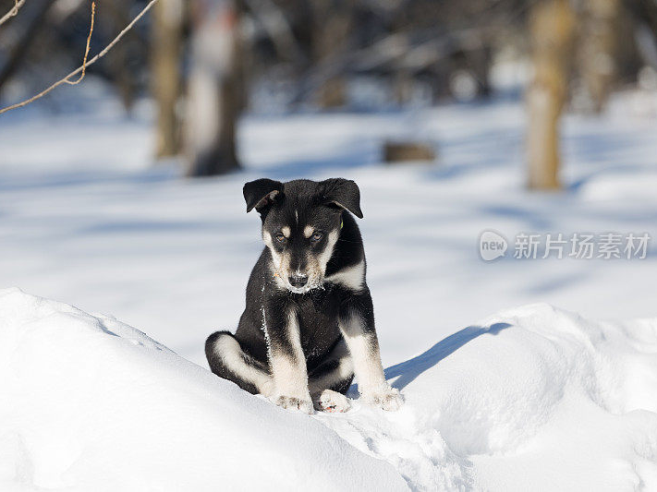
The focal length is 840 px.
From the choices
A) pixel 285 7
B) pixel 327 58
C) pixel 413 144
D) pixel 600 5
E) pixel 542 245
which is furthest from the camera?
pixel 285 7

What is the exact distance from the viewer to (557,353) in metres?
4.07

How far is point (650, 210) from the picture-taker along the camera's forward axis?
34.5 ft

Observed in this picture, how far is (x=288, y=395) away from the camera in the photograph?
11.3ft

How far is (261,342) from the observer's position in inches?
150

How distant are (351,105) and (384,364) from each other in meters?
31.6

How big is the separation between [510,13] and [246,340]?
52.2 ft

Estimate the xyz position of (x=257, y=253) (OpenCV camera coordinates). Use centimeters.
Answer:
(-71, 7, 832)

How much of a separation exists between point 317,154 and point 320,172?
301cm

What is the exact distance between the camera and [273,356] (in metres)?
3.51

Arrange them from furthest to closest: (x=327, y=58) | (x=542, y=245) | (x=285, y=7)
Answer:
(x=285, y=7), (x=327, y=58), (x=542, y=245)

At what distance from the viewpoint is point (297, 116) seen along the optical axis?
2817 cm

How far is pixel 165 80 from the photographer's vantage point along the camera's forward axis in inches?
702

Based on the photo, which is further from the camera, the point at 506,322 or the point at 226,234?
the point at 226,234

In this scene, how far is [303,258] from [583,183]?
9776 mm

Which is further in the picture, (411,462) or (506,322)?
(506,322)

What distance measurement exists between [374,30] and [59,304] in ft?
118

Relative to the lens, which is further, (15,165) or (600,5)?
(600,5)

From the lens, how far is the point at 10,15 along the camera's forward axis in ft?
11.5

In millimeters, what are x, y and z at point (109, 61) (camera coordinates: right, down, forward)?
(-9512, -8027, 36165)

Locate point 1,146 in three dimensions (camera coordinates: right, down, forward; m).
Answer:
(-8.91, -2.72, 22.64)

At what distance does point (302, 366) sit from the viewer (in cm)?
349

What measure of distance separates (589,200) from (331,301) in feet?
28.1
